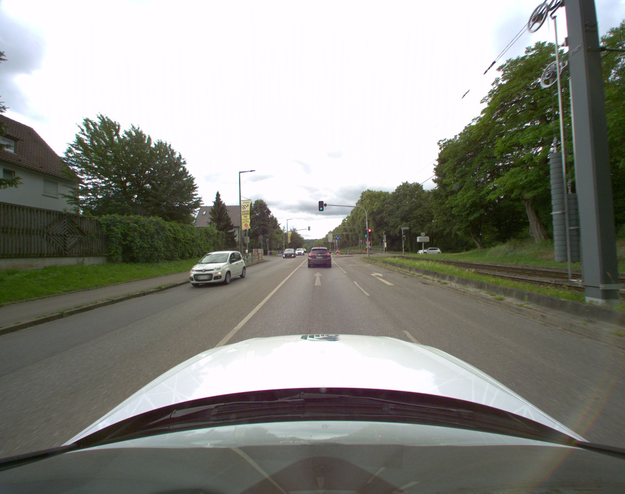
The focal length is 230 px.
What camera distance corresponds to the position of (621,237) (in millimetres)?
14775

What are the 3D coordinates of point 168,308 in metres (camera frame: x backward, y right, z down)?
(-6.49, -4.12, 1.72)

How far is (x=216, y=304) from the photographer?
6.64 metres

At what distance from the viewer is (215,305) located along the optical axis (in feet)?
21.3

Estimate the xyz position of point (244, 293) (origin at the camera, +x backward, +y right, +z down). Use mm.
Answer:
(-7896, -2436, 1612)

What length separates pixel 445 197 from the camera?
2868 centimetres

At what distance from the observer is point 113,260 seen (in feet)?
42.6

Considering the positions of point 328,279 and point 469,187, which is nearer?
point 328,279

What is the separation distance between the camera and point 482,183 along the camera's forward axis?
23136 mm

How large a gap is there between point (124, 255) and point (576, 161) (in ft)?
64.3

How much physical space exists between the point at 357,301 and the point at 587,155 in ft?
19.5

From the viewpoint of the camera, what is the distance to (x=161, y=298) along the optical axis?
8.16m

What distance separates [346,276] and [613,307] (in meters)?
8.42

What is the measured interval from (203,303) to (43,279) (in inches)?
282

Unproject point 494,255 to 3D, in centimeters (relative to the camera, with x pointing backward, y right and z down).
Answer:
(-1995, 1520, 79)

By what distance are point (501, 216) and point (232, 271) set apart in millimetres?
28938

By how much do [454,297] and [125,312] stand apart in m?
9.12

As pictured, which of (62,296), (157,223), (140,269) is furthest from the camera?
(157,223)

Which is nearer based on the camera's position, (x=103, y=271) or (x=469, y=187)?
(x=103, y=271)

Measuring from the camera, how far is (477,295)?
6635 mm

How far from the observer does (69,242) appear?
10920mm

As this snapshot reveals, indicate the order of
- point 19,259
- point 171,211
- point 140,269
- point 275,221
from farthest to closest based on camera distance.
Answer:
point 275,221 → point 171,211 → point 140,269 → point 19,259

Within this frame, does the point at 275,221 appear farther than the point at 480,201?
Yes
